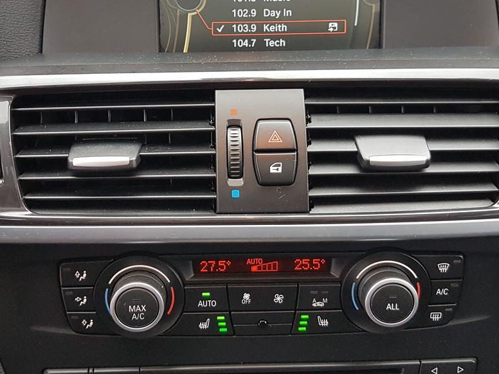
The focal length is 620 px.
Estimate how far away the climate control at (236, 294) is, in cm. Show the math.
Edges: (62, 299), (460, 291)
Physical span ≈ 21.2 cm
Apparent span = √((460 − 62)² + (299 − 291)²) = 398 px
Distance = focal length × physical span ÷ apparent span = 620 × 21.2 ÷ 398 = 33.0 cm
